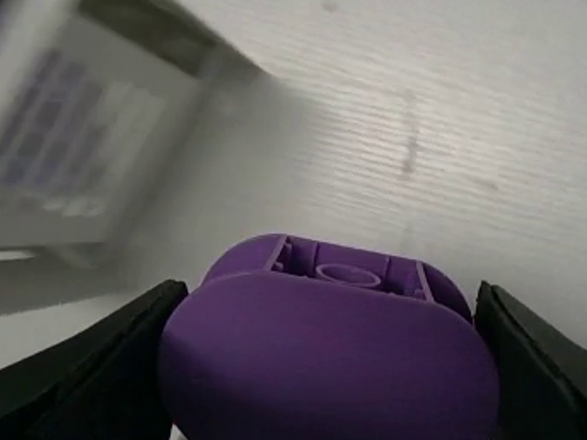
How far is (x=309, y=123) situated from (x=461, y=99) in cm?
6.2

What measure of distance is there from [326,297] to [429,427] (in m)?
0.028

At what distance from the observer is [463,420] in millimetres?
112

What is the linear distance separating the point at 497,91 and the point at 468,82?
1.2cm

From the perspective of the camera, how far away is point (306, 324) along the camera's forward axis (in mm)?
113

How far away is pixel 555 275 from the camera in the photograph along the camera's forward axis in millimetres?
252

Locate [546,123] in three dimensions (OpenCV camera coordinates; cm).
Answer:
(9.9, -3.8, 25.2)

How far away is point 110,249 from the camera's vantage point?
11.11 inches

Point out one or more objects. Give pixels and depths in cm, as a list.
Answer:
- purple brick [328,377]: 11.2 cm

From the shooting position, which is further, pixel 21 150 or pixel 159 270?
pixel 159 270

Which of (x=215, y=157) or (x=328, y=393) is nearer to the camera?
(x=328, y=393)

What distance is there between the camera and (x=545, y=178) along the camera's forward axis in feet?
0.829

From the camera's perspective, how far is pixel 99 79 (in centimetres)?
20.3

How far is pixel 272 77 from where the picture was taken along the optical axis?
0.920 ft

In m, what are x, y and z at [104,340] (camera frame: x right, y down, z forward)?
(-0.030, 0.019, 0.110)

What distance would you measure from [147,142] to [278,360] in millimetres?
164

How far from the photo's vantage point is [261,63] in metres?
0.282

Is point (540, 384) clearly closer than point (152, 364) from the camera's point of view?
Yes
